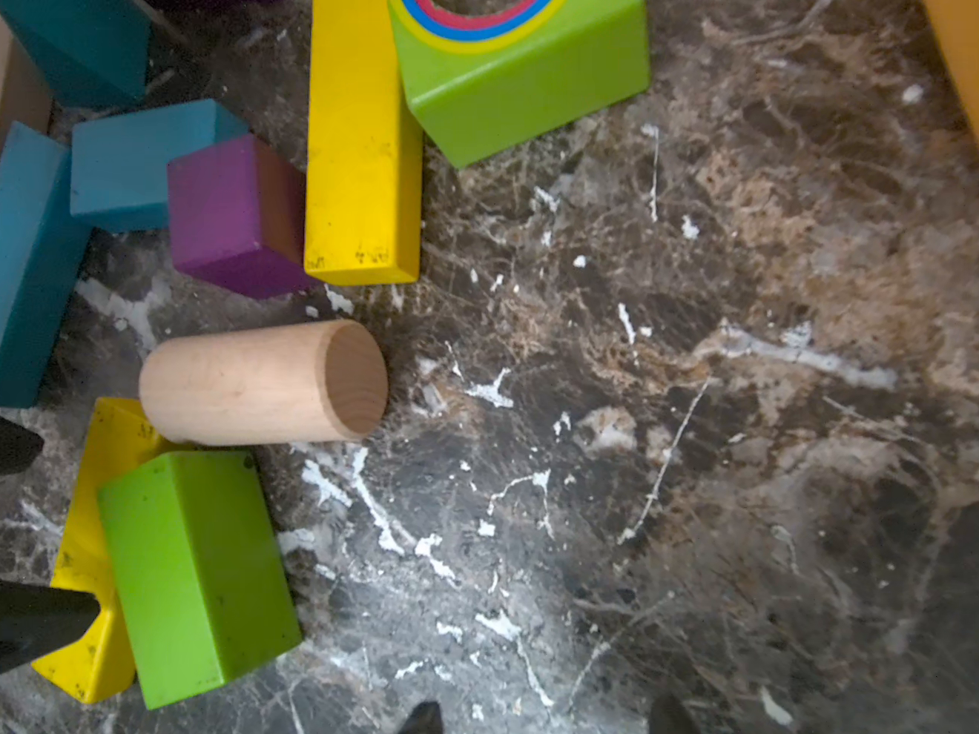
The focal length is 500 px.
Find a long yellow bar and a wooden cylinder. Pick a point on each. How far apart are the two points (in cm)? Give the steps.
Long yellow bar: pixel (367, 140), depth ≈ 13.8 cm
Wooden cylinder: pixel (274, 384), depth ≈ 12.7 cm
Gap across the image ≈ 6.7 cm
Depth gap = 13.8 − 12.7 = 1.1 cm
Straight-line distance = √(gap across the image² + depth gap²) = √(6.7² + 1.1²) = 6.8 cm
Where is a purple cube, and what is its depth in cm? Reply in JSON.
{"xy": [233, 187], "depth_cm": 13.1}
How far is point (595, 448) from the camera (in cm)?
13.6
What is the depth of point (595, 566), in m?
0.14
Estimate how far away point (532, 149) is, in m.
0.14
